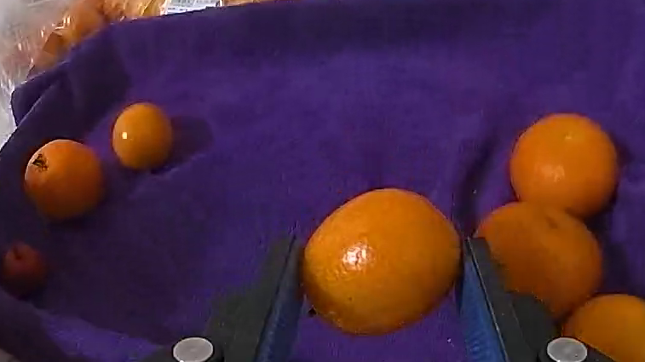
(1) Give me the width of the orange @ x=380, y=260, please.
Solution: 3.3 cm
(2) Of the purple towel and the orange @ x=380, y=260, which sits deeper in the scene?
Solution: the purple towel
